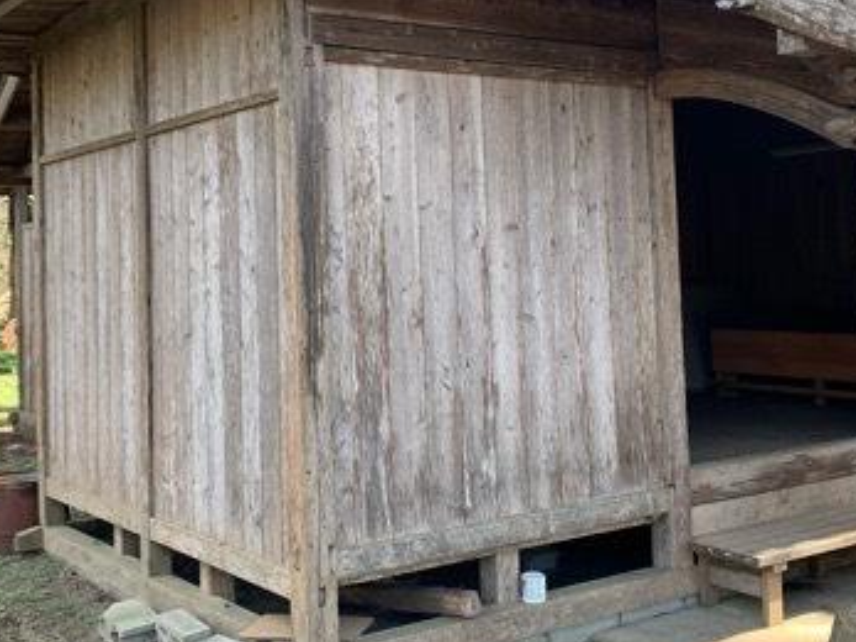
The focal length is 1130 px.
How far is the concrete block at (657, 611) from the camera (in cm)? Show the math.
Opposite edges: (619, 621), (694, 600)
Actual size ≈ 36.0 cm
Apparent size = sqrt((694 - 619)^2 + (621 - 600)^2) = 78 px
Distance from the camera = focal length * actual size / apparent size = 1130 * 36.0 / 78 = 521.5 cm
